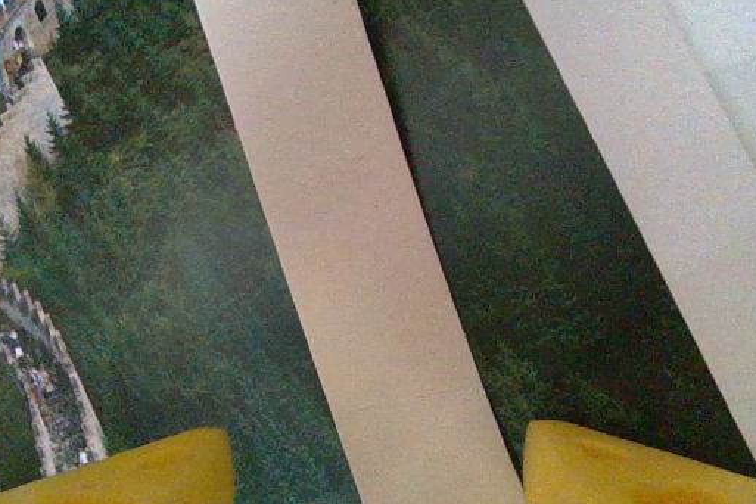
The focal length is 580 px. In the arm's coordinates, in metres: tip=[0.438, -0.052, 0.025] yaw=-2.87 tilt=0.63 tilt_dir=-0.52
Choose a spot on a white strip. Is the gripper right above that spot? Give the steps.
White strip: at (432, 470)
Where the gripper would land: (399, 436)
Error right in the image ≈ 0.006 m
Error up in the image ≈ -0.005 m
Image right, in the arm's axes = (cos(yaw), sin(yaw)) = (cos(-2.87), sin(-2.87)) = (-0.963, -0.268)
Image up, in the arm's axes = (-sin(yaw), cos(yaw)) = (0.268, -0.963)
Move = error right * image right + error up * image up = 0.006 * (-0.963, -0.268) + (-0.005) * (0.268, -0.963) = (-0.007, 0.003) m
New position = tip + move = (0.438, -0.052) + (-0.007, 0.003) = (0.431, -0.049) m
Distance to move = sqrt((-0.007)^2 + 0.003^2) = 0.008 m
Lined up (within 0.02 m)? 0.008 < 0.02, so yes
